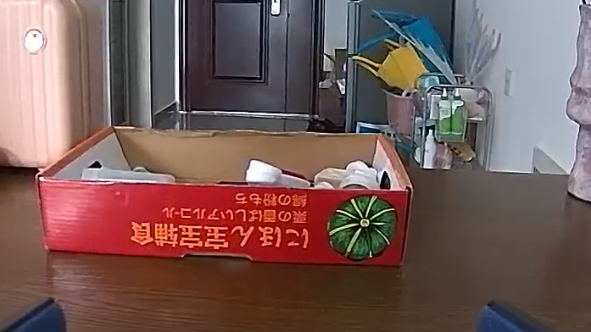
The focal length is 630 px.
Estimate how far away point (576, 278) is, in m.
0.508
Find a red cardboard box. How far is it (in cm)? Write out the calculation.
Position in the image: (208, 211)
Endpoints: (38, 188), (410, 201)
Apparent size = sqrt((410 - 38)**2 + (201 - 188)**2) = 372 px
True size ~ 32.4 cm
Depth = focal length * true size / apparent size = 630 * 32.4 / 372 = 54.9 cm
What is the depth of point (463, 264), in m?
0.544
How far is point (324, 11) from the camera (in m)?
4.918
